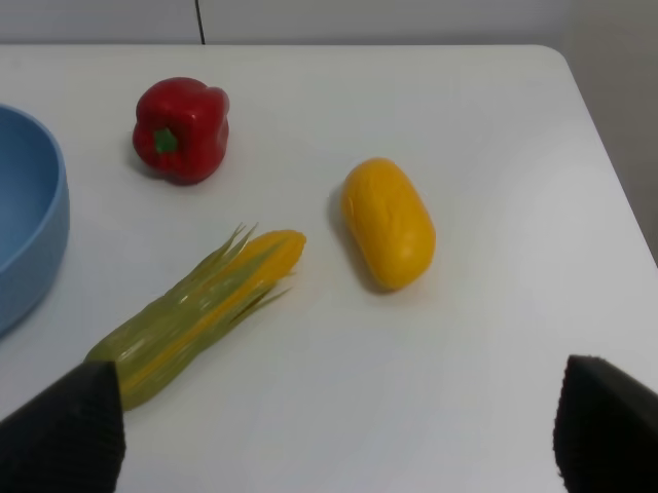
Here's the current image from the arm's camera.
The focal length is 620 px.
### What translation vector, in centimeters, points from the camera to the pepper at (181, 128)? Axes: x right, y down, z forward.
(-12.0, -9.5, 50.2)

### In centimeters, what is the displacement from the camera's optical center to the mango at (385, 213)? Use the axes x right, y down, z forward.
(4.0, -2.5, 46.1)

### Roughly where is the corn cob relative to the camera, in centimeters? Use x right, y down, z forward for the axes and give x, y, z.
(-11.4, 6.5, 40.0)

